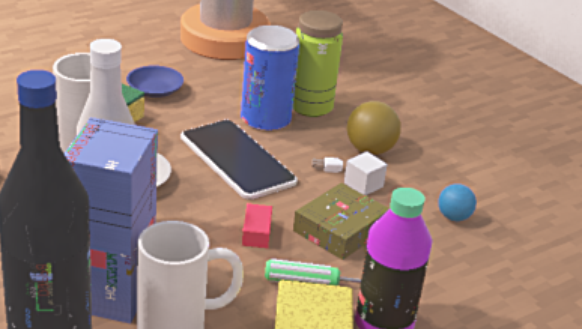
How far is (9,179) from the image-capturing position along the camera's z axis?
2.673ft

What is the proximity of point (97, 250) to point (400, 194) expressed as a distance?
0.944 ft

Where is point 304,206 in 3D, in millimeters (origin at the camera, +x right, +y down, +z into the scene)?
(15, 47, 1140)

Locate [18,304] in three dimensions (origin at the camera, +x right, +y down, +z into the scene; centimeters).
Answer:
(-23.1, 11.9, 85.9)

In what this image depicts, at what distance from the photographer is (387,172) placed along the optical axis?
1267mm

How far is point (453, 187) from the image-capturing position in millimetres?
1178

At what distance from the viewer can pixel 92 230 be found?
0.942 m

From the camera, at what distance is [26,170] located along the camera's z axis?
2.632ft

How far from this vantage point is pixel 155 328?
0.959 meters

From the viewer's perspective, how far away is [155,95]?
1.346m

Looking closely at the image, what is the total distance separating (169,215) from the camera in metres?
1.151

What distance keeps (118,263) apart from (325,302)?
0.677ft

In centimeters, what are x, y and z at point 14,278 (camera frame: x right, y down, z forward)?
(-23.2, 9.6, 84.5)

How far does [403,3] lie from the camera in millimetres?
1692
